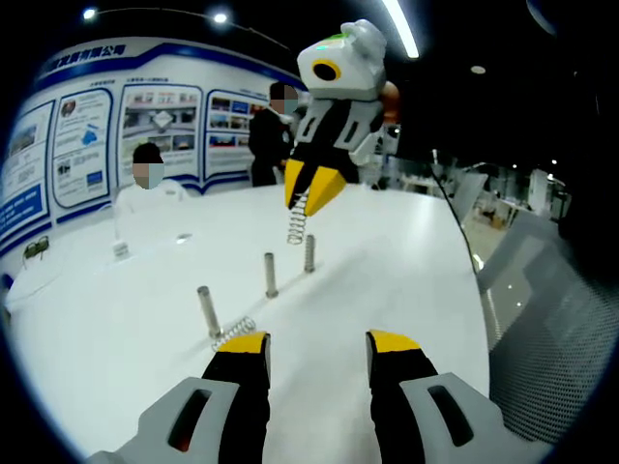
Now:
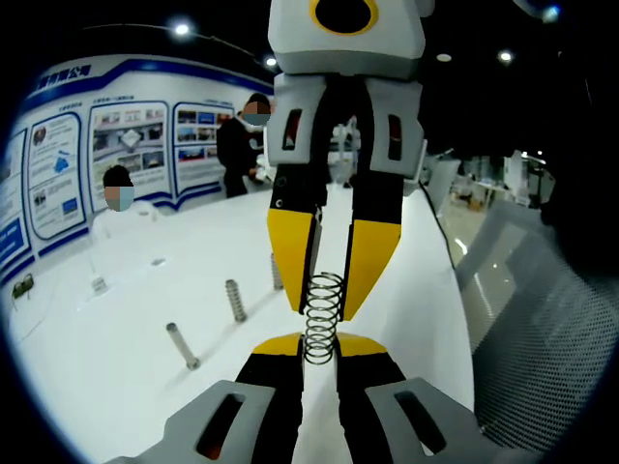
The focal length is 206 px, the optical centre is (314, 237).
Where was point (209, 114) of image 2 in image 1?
[243, 104]
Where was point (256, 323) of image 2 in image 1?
[286, 300]
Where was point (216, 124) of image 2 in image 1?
[249, 114]
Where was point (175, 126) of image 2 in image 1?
[208, 112]
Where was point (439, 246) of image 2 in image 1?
[462, 251]
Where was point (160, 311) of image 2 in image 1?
[184, 282]
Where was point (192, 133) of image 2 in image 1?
[225, 121]
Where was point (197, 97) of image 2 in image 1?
[232, 86]
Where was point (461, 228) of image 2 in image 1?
[480, 244]
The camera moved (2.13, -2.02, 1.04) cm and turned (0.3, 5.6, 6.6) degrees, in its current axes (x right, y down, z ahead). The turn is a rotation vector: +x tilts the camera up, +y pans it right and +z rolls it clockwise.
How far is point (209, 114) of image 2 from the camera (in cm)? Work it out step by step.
In image 1: (243, 104)
Lens distortion: too large to triangulate
Depth by eye ≈ 195.0 cm
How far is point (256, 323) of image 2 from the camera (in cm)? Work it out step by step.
In image 1: (286, 300)
Lens distortion: too large to triangulate
Depth by eye ≈ 22.8 cm
